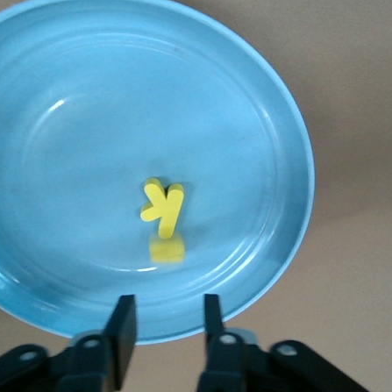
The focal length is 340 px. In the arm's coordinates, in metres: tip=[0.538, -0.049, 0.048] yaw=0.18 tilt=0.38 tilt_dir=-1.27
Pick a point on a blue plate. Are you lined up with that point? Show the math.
Blue plate: pixel (40, 146)
Where the gripper would land: (170, 254)
Offset right in the picture ≈ -0.062 m
Offset up in the picture ≈ 0.070 m
Picture right, in the arm's axes = (cos(yaw), sin(yaw)) = (cos(0.18), sin(0.18)) = (0.984, 0.179)
Picture up, in the arm's axes = (-sin(yaw), cos(yaw)) = (-0.179, 0.984)
Move = offset right · picture right + offset up · picture up = -0.062 · (0.984, 0.179) + 0.070 · (-0.179, 0.984) = (-0.074, 0.058) m
New position = tip + move = (0.538, -0.049) + (-0.074, 0.058) = (0.464, 0.009) m
Length of the move = √((-0.074)² + 0.058²) = 0.094 m
Lined up (within 0.02 m)? 0.094 ≥ 0.02, so no
